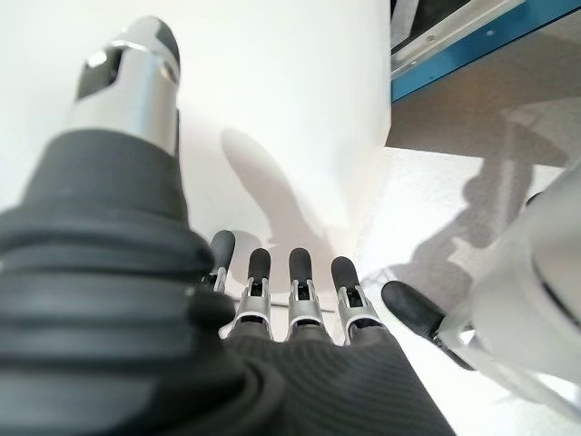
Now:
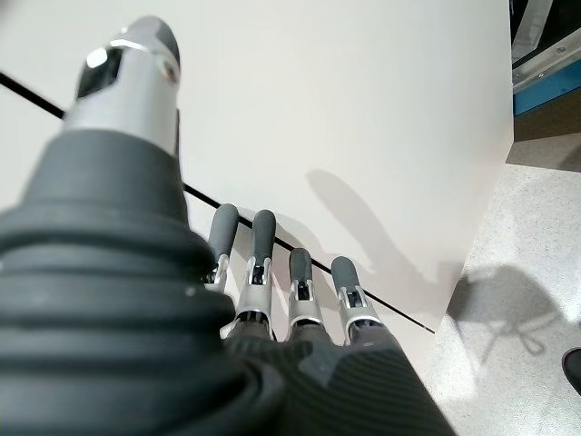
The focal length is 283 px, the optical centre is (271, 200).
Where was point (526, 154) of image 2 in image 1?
[399, 138]
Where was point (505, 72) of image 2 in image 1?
[385, 58]
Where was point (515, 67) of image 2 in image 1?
[393, 53]
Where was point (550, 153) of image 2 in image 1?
[418, 137]
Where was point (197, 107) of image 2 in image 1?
out of view
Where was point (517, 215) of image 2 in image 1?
[395, 193]
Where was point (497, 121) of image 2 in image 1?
[380, 106]
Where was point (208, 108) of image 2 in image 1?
out of view
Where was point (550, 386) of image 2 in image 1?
[427, 342]
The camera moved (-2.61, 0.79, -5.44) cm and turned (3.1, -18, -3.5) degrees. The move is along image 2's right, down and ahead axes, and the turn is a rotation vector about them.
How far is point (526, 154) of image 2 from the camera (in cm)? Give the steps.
Match in image 1: (399, 138)
Lens distortion: too large to triangulate
Estimated depth ≈ 57.2 cm
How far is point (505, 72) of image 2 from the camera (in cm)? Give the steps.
Match in image 1: (385, 58)
Lens distortion: too large to triangulate
Estimated depth ≈ 40.7 cm
